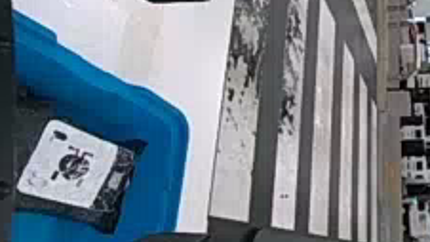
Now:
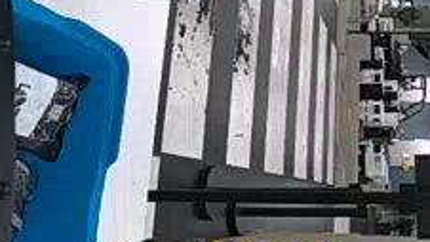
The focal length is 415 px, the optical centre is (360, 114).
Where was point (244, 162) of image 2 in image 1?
[289, 224]
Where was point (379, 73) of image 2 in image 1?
[420, 129]
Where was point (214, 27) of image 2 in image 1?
[260, 90]
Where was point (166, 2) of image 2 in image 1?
[222, 66]
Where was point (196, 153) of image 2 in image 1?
[243, 216]
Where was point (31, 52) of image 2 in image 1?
[94, 121]
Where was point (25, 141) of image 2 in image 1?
[86, 214]
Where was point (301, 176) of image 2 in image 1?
[345, 237]
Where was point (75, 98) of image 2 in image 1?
[133, 164]
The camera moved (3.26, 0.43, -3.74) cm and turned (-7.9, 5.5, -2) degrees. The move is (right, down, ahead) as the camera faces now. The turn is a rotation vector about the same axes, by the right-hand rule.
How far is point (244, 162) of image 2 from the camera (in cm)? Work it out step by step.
In image 1: (289, 224)
Lens distortion: small
Without the rotation = (289, 224) rotated by (7.9, -5.5, 2) degrees = (247, 163)
Disparity in x = 247 - 244 = 3 px, too small to triangulate
Estimated depth ≈ 295.7 cm
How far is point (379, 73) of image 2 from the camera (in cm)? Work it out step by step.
In image 1: (420, 129)
Lens distortion: small
Without the rotation = (420, 129) rotated by (7.9, -5.5, 2) degrees = (380, 73)
Disparity in x = 380 - 379 = 1 px, too small to triangulate
Estimated depth ≈ 992.0 cm
